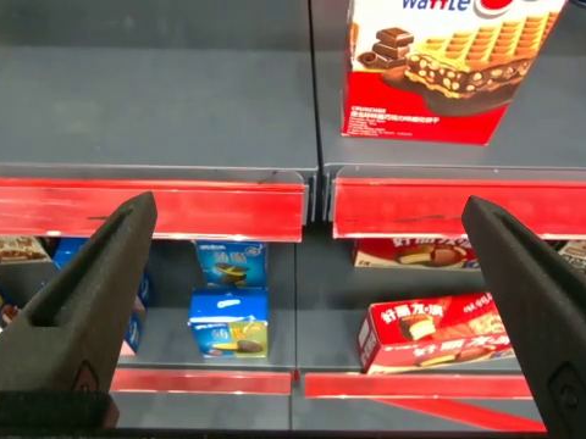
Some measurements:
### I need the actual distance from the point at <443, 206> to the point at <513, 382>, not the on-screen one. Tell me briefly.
Close to 46.4 centimetres.

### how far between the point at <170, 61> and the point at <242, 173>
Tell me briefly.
About 13.8 centimetres, straight-line.

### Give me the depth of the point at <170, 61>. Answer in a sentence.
The point at <170, 61> sits about 32.0 centimetres away.

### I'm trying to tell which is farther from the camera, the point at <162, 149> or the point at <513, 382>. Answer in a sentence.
The point at <513, 382> is the farther one.

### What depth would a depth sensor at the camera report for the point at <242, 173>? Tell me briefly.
Maybe 25.1 centimetres.

